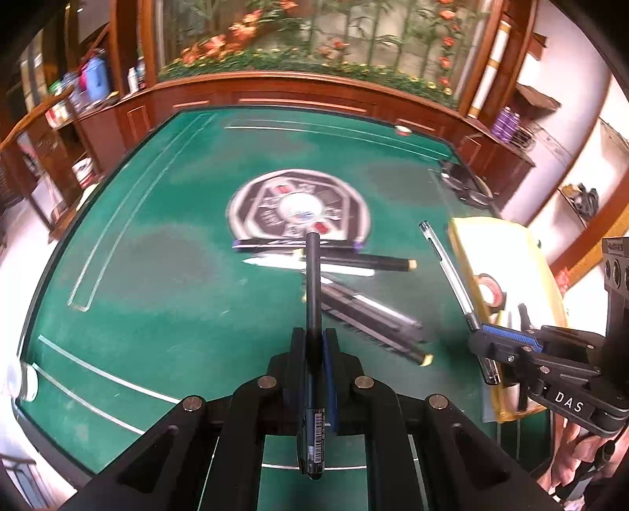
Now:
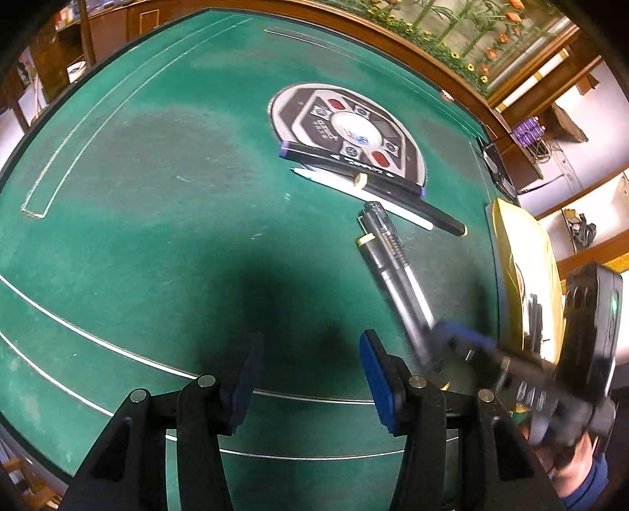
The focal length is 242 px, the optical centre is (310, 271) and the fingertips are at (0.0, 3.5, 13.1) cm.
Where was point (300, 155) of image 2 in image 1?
[250, 248]
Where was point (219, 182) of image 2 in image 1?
[198, 279]
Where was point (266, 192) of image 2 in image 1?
[228, 281]
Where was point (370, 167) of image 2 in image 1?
[306, 241]
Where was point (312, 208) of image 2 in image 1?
[262, 286]
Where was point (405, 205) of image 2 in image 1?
[342, 262]
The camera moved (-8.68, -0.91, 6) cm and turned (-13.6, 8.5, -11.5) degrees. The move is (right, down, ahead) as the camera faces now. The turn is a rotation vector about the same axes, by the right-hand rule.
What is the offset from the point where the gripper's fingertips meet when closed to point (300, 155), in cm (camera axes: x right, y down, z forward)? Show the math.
Same point in image 1: (250, 248)
Lens distortion: small
Without the rotation = (250, 248) rotated by (13.6, -8.5, 11.5) degrees = (218, 168)
Disparity in x = 218 - 300 = -82 px
Pixels from centre = 218 - 310 = -92 px
Depth = (focal length × move right - pixels from centre × move ahead) / disparity = (242 × (-8.68) - (-92) × 6) / (-82) = (-2100.56 - (-552)) / (-82) = -1548.56 / (-82) = 18.9 cm
Right of the camera ≈ -0.9 cm
Down from the camera ≈ -9.9 cm
From the fingertips = (right, down, depth) - fingertips = (-0.9, -9.9, 18.9) - (0.0, 3.5, 13.1) = (-0.9, -13.4, 5.8) cm
Is that point where the fingertips would close? no
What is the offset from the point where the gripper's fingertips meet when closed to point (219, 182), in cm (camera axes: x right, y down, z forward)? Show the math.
Same point in image 1: (198, 279)
Lens distortion: too large to triangulate
Depth by eye ≈ 16.3 cm
Right of the camera ≈ -6.8 cm
Down from the camera ≈ -6.7 cm
From the fingertips = (right, down, depth) - fingertips = (-6.8, -6.7, 16.3) - (0.0, 3.5, 13.1) = (-6.8, -10.2, 3.2) cm
Is that point where the fingertips would close? no
